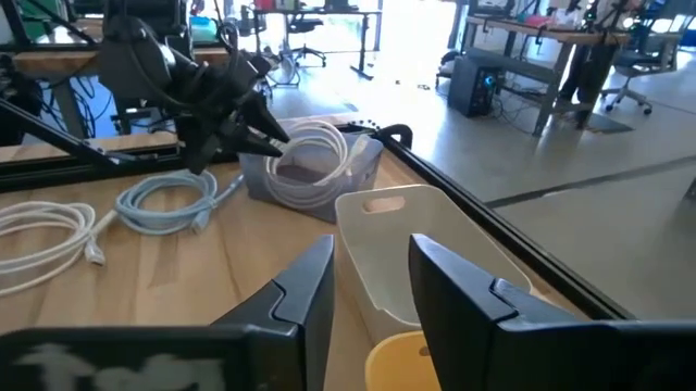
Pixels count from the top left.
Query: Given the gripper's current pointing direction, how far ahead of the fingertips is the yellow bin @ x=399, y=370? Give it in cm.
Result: 11.1 centimetres
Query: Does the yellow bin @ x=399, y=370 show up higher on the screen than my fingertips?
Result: no
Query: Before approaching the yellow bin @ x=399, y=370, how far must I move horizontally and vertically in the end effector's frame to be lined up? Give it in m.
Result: right by 0.031 metres, then down by 0.169 metres
